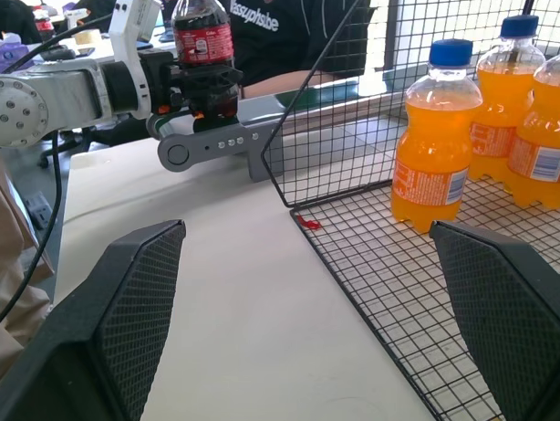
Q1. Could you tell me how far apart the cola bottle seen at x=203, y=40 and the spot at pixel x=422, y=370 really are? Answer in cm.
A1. 34.7 cm

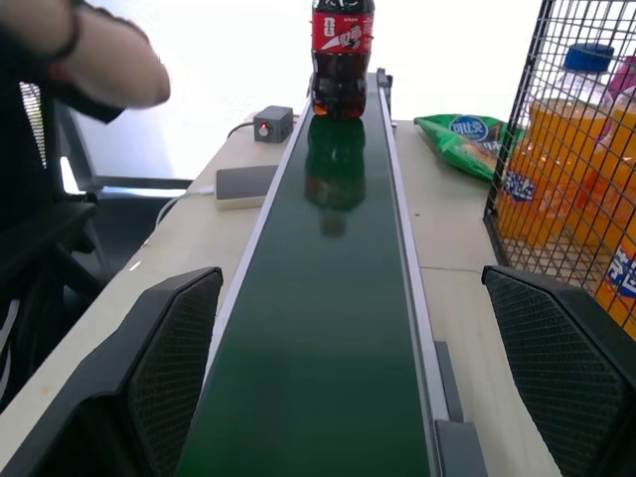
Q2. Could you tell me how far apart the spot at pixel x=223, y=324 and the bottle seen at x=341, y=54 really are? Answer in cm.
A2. 30.2 cm

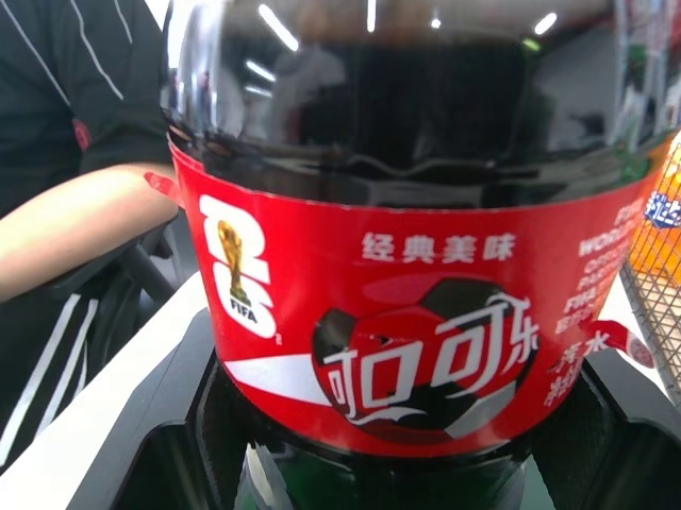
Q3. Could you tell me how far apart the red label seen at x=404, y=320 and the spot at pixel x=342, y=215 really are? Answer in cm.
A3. 1.6 cm

